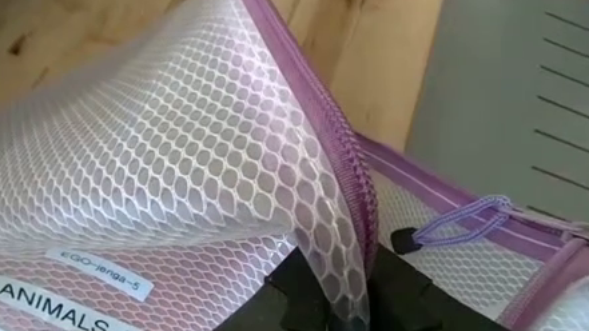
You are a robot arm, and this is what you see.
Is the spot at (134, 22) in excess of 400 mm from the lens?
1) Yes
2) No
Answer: 2
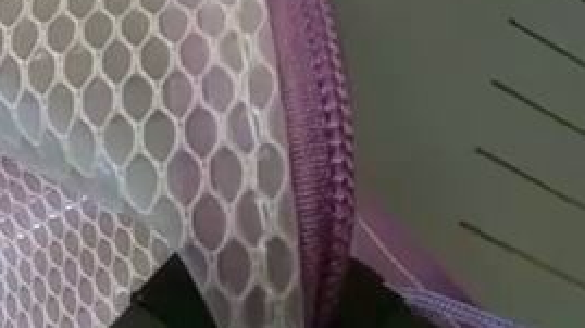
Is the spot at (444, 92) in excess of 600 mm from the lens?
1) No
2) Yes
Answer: 1
